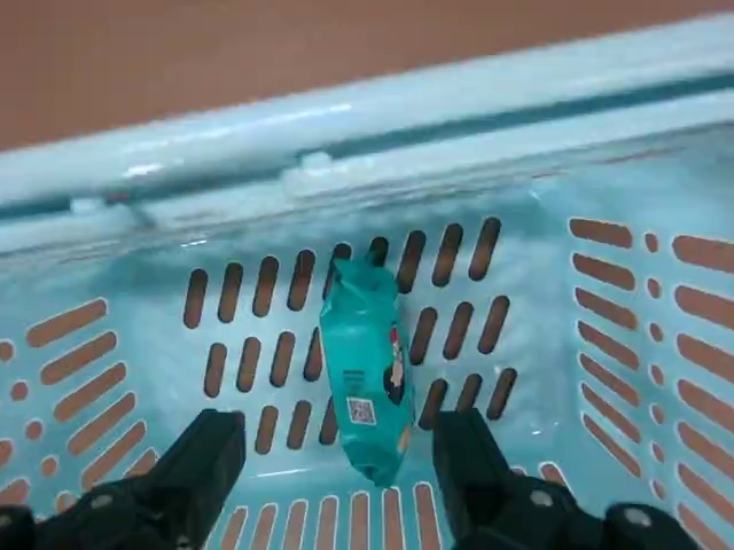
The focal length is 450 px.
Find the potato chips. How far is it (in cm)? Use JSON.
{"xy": [364, 372], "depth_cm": 22.8}
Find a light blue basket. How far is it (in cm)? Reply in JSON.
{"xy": [343, 127], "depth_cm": 7.4}
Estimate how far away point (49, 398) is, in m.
0.205
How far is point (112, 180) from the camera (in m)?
0.077
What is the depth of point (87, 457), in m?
0.221
